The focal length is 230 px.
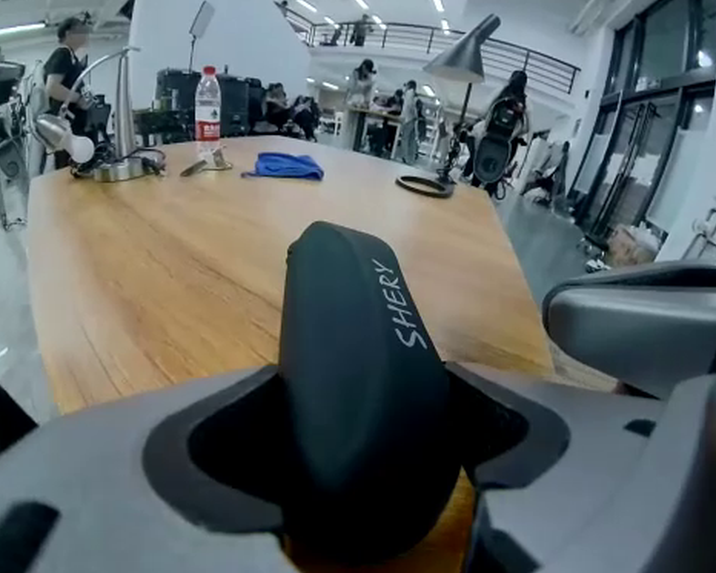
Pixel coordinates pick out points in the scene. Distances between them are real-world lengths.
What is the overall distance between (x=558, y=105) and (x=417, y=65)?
11.880 feet

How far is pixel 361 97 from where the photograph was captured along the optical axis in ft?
9.078

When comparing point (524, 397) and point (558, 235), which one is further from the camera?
point (558, 235)

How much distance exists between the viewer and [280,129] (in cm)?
391.9

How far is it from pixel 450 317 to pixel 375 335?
0.120 m

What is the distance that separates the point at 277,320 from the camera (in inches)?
6.15

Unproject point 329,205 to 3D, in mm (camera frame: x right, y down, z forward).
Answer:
(-44, -124, 338)

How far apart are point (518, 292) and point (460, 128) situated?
1.703 ft

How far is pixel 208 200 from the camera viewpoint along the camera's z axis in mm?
280

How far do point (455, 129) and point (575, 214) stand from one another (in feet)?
16.287

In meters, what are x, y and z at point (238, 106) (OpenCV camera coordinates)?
(-1.928, -2.790, 2.783)

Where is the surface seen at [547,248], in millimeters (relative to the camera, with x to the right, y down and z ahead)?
(2067, -360, 2082)

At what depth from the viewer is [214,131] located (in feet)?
1.501

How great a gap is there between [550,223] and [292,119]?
5.134 meters

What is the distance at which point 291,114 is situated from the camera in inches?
148.40

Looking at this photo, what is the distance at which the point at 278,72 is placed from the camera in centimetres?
341.9

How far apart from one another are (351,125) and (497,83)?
13.556ft

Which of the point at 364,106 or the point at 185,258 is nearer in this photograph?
the point at 185,258

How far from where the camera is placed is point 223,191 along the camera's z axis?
0.314 meters

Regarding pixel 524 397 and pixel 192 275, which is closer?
pixel 524 397

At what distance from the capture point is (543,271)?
1.646 metres

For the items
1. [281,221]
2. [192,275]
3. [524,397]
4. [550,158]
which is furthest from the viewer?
[550,158]

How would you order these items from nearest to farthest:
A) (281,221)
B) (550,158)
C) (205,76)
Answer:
(281,221) < (205,76) < (550,158)
